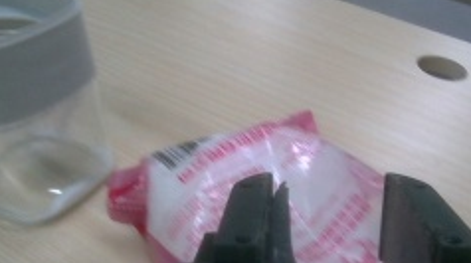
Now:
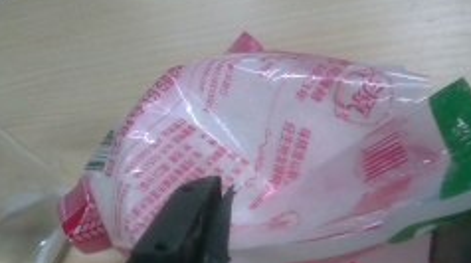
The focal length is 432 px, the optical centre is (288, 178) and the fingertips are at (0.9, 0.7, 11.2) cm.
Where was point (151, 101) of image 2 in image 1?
[242, 144]
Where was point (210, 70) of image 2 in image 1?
[299, 140]
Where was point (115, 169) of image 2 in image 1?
[193, 181]
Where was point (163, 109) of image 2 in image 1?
[250, 154]
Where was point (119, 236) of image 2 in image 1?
[172, 235]
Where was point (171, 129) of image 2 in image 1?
[249, 170]
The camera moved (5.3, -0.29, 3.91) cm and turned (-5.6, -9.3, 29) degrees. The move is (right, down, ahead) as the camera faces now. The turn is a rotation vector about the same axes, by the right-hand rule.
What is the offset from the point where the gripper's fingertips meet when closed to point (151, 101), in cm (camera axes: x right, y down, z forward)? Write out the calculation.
Same point in image 1: (242, 144)
Lens distortion: small
Without the rotation = (242, 144) rotated by (5.6, 9.3, -29) degrees = (288, 113)
Parallax in x = 288 - 151 = 137 px
Pixels from centre = 288 - 288 = 0 px
Depth = (focal length × move right - pixels from centre × move ahead) / parallax = (432 × 5.3 - 0 × 3.91) / 137 = (2289.6 - 0) / 137 = 2289.6 / 137 = 16.7 cm
Right of the camera = (x - centre x) × depth / focal length = (151 - 288) × 16.7 / 432 = -5.3 cm
Down from the camera = (y - centre y) × depth / focal length = (101 - 178) × 16.7 / 432 = -3.0 cm
Offset = (right, down, depth) - fingertips = (-5.3, -3.0, 16.7) - (0.9, 0.7, 11.2) = (-6.2, -3.7, 5.5) cm
Would the fingertips close on that exact spot? no
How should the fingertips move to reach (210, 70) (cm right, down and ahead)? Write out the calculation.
Same point in image 1: (299, 140)
Lens distortion: small
Without the rotation = (299, 140) rotated by (5.6, 9.3, -29) degrees = (337, 80)
Parallax in x = 337 - 210 = 127 px
Pixels from centre = 337 - 288 = 49 px
Depth = (focal length × move right - pixels from centre × move ahead) / parallax = (432 × 5.3 - 49 × 3.91) / 127 = (2289.6 - 191.59) / 127 = 2098.01 / 127 = 16.5 cm
Right of the camera = (x - centre x) × depth / focal length = (210 - 288) × 16.5 / 432 = -3.0 cm
Down from the camera = (y - centre y) × depth / focal length = (70 - 178) × 16.5 / 432 = -4.1 cm
Offset = (right, down, depth) - fingertips = (-3.0, -4.1, 16.5) - (0.9, 0.7, 11.2) = (-3.9, -4.8, 5.3) cm
Would the fingertips close on that exact spot? no
